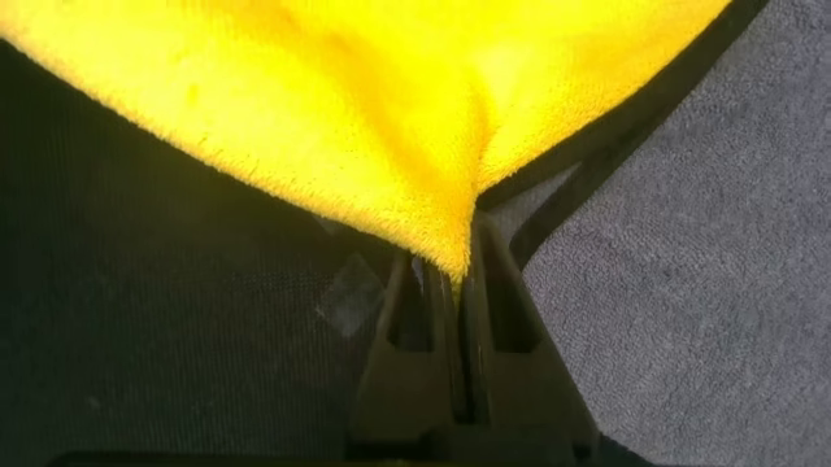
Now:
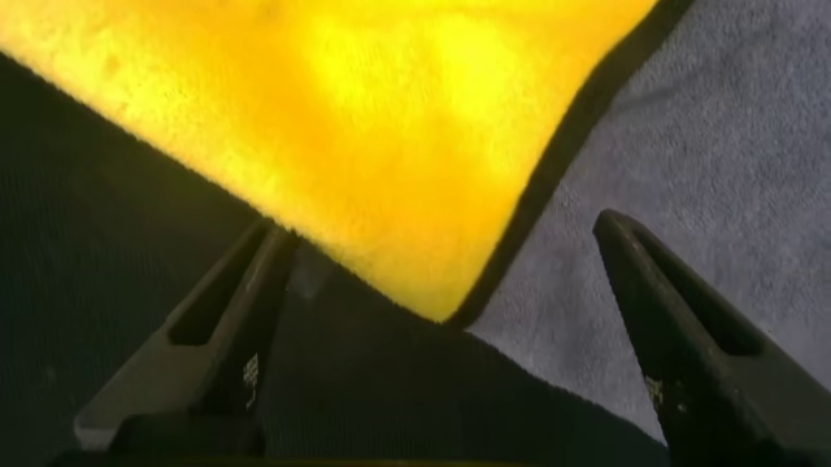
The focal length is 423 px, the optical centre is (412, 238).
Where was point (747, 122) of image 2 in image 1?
[785, 170]
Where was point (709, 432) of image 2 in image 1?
on the gripper
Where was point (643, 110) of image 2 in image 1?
[684, 157]
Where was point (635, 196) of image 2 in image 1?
[677, 240]
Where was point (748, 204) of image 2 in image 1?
[789, 250]
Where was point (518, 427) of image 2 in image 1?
out of view
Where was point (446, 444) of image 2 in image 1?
out of view
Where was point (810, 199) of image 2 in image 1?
out of view
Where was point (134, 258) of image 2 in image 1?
[184, 289]
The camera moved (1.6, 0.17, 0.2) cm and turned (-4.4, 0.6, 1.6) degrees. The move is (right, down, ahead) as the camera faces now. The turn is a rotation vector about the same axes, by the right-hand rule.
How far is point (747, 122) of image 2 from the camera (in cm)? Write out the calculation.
In image 1: (785, 170)
Lens distortion: small
With the camera's turn undone = (785, 170) rotated by (4.4, -0.6, -1.6) degrees = (781, 126)
Parallax in x = 781 - 747 = 34 px
Pixels from centre = 781 - 412 = 369 px
Depth = (focal length * move right - pixels from centre * move ahead) / parallax = (423 * 1.6 - 369 * 0.2) / 34 = (676.8 - 73.8) / 34 = 603 / 34 = 17.7 cm
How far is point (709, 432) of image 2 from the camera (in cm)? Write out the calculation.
In image 1: it moves with the camera, so can't triangulate
Estimated depth ≈ 7.7 cm
